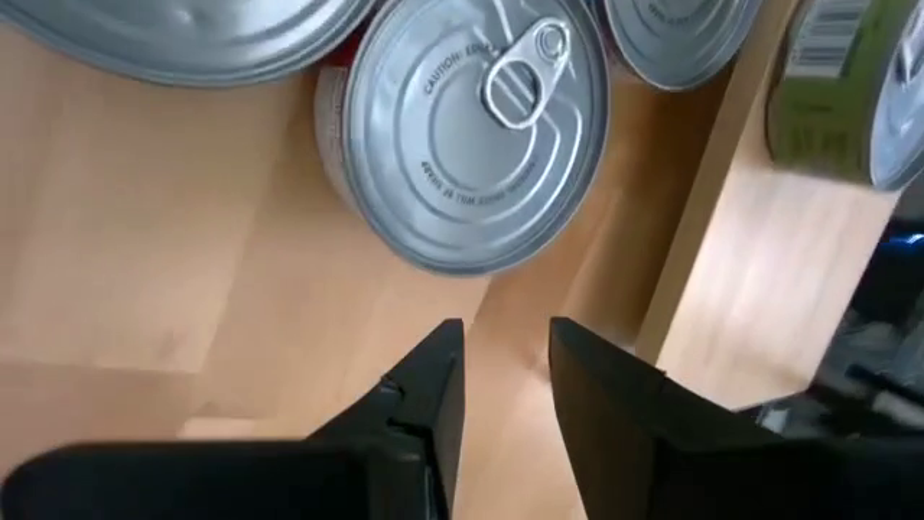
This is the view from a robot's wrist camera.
Which object has the larger distance to the gripper's fingertips, the green-labelled tin near (845, 122) or the silver tin near (171, 42)?
The green-labelled tin
With respect to the camera, is the silver tin near (171, 42) moved farther or closer when it's brought to the silver-lidded tin near (464, 143)?
Farther
Taking the silver-lidded tin near (464, 143) as the fixed target, in which direction, right or left, must the green-labelled tin near (845, 122) travel within the frame?
Left
